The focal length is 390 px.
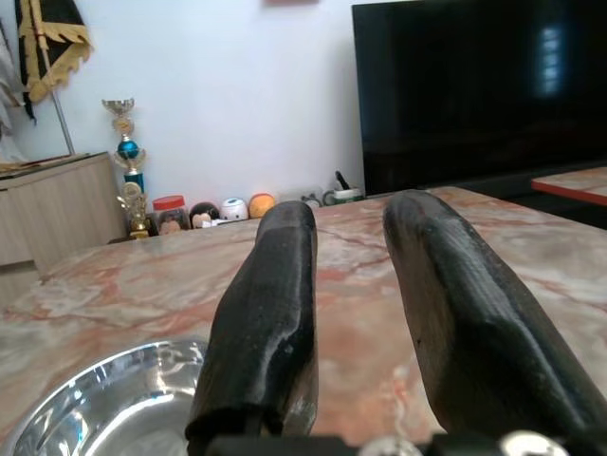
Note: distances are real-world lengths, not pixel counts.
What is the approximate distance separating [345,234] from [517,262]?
281mm

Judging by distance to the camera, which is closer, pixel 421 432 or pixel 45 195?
pixel 421 432

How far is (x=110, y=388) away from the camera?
30.2 cm

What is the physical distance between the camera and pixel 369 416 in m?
0.281

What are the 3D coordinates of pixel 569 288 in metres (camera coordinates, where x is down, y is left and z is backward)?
(0.068, -0.286, -0.413)

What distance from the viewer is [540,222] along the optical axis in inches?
24.58

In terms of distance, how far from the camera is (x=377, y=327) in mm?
391

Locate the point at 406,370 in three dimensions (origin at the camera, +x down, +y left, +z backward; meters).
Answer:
(0.122, -0.086, -0.323)

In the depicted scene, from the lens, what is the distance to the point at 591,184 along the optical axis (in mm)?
848

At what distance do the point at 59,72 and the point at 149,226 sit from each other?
0.563 meters

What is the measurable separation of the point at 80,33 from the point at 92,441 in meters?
1.321

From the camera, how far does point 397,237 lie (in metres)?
0.091

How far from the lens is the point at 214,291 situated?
52.8 centimetres

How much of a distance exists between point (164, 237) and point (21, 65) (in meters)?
0.867

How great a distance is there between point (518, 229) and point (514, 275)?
0.615 meters

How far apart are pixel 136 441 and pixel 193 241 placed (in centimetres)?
51.9

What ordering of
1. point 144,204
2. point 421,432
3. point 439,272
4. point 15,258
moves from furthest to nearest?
point 144,204, point 15,258, point 421,432, point 439,272

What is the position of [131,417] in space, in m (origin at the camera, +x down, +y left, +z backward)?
(0.150, 0.134, -0.299)

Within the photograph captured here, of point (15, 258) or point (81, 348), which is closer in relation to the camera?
point (81, 348)

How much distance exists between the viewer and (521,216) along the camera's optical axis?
2.192 feet

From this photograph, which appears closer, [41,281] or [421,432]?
[421,432]

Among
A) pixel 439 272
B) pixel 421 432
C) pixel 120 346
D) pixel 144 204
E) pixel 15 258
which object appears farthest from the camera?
pixel 144 204

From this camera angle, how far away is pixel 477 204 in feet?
2.519
